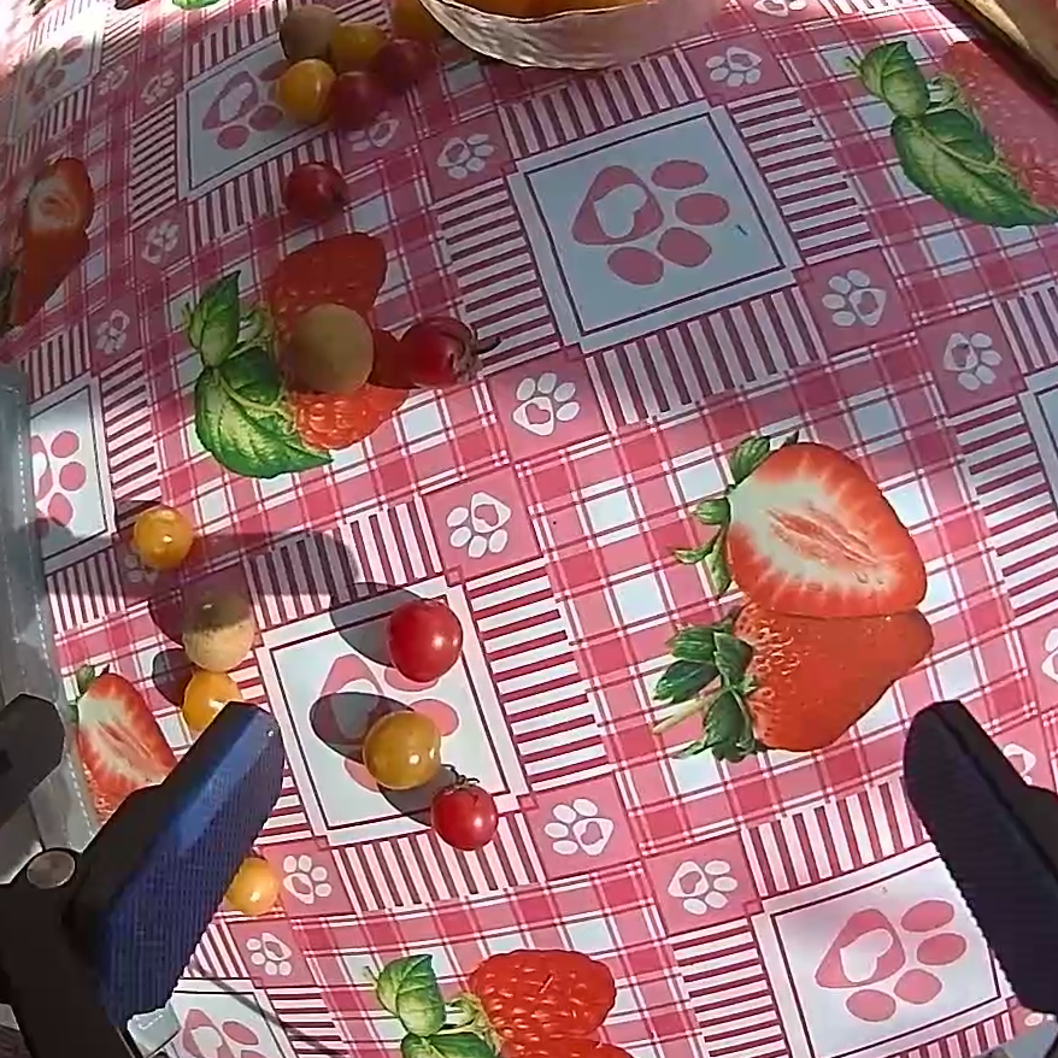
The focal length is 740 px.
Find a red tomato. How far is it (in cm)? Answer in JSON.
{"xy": [424, 630], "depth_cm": 20.2}
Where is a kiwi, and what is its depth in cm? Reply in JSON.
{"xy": [330, 347], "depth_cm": 21.1}
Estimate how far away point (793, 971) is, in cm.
19.1
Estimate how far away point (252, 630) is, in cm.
22.0
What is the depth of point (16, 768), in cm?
11.6
